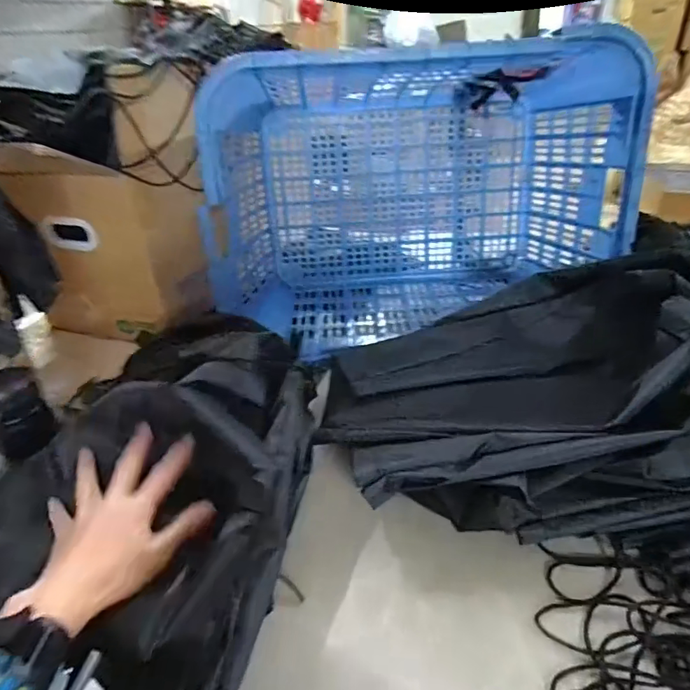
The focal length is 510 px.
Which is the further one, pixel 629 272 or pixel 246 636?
pixel 629 272

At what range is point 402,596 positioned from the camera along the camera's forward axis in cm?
45.5

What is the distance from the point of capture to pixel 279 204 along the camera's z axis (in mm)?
930

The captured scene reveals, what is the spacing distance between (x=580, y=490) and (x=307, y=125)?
0.714 metres

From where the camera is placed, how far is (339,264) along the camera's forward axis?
98.5 centimetres

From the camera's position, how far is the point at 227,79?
62.2 centimetres

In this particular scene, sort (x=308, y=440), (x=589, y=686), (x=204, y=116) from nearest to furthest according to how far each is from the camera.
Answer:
(x=589, y=686), (x=308, y=440), (x=204, y=116)

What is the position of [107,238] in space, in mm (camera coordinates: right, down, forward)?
(-355, -159, 760)

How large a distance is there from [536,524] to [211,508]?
29.6 centimetres

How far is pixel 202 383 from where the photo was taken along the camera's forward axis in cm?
52.8

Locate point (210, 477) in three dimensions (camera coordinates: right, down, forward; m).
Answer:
(-0.119, 0.117, 0.450)

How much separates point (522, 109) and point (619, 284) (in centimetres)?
43.2

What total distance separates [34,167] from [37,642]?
0.591 m

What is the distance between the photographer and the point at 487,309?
27.64 inches

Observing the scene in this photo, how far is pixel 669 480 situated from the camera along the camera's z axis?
463 mm

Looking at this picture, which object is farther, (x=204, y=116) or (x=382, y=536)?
(x=204, y=116)

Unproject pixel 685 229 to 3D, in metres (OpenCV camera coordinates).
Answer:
(0.585, -0.199, 0.875)

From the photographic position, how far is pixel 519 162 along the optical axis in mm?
911

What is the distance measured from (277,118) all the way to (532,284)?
0.506 metres

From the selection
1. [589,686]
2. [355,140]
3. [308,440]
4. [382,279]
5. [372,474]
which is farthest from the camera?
[382,279]

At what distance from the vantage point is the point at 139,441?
18.06 inches

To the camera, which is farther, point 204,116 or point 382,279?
point 382,279

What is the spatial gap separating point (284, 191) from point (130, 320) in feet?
1.150
